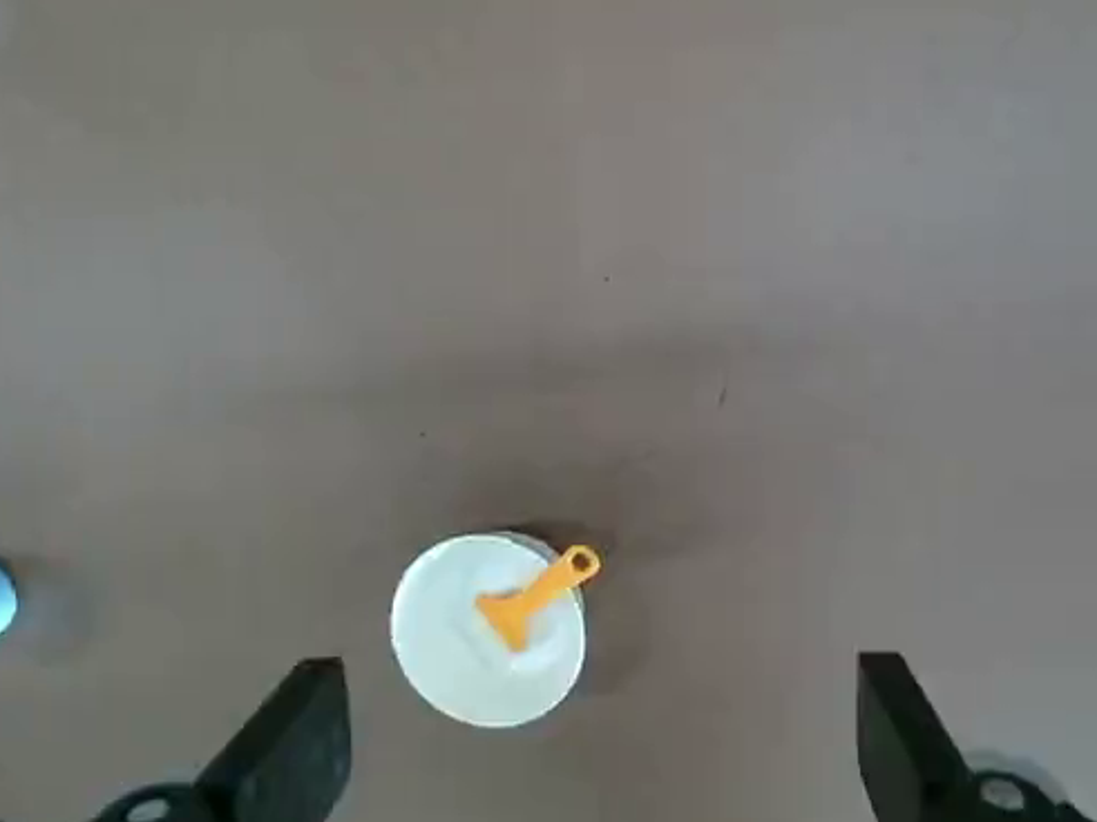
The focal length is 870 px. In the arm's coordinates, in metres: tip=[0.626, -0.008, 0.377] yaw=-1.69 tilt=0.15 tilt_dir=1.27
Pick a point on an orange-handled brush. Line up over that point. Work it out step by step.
Orange-handled brush: at (537, 590)
Spot straight below the gripper: (734, 391)
Gap right in the picture ≈ -0.114 m
Gap up in the picture ≈ -0.114 m
Picture right, in the arm's axes = (cos(yaw), sin(yaw)) = (cos(-1.69), sin(-1.69)) = (-0.119, -0.993)
Picture up, in the arm's axes = (-sin(yaw), cos(yaw)) = (0.993, -0.119)
Move = gap right × picture right + gap up × picture up = -0.114 × (-0.119, -0.993) + (-0.114) × (0.993, -0.119) = (-0.100, 0.127) m
New position = tip + move = (0.626, -0.008) + (-0.100, 0.127) = (0.526, 0.119) m
Length of the move = √((-0.100)² + 0.127²) = 0.162 m
Lined up already (within 0.02 m)? 0.162 ≥ 0.02, so no
